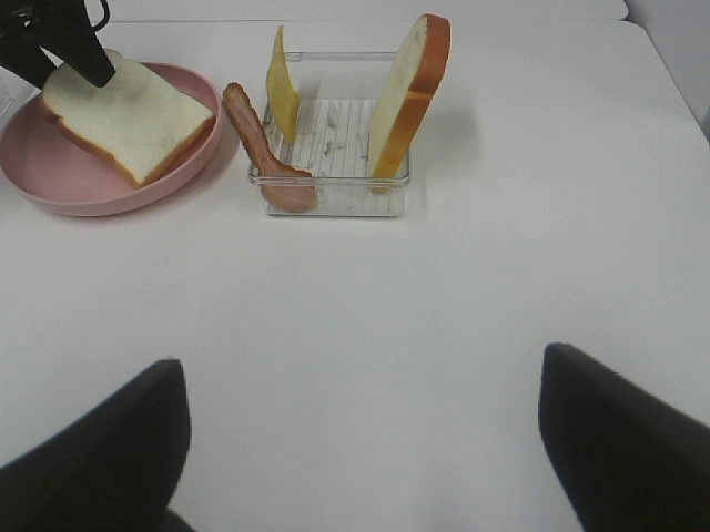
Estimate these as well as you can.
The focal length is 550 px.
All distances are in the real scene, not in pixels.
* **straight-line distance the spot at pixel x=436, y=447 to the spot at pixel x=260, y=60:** 47.4 centimeters
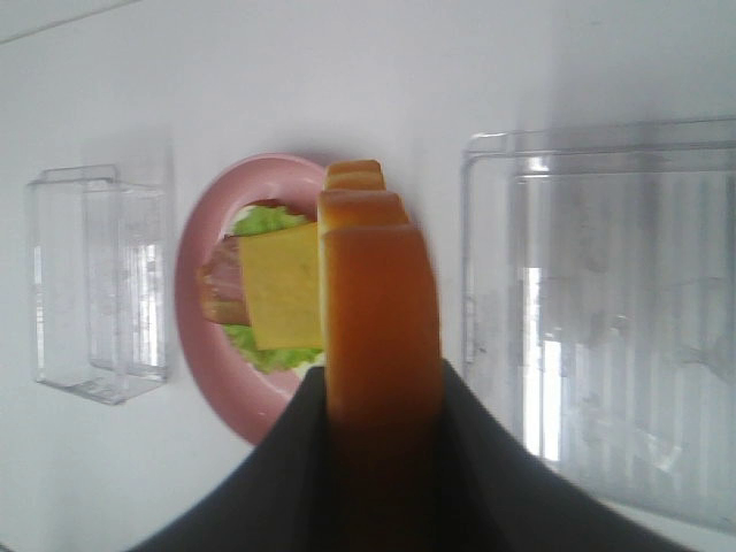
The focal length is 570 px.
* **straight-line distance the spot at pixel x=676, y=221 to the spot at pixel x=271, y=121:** 27.4 centimeters
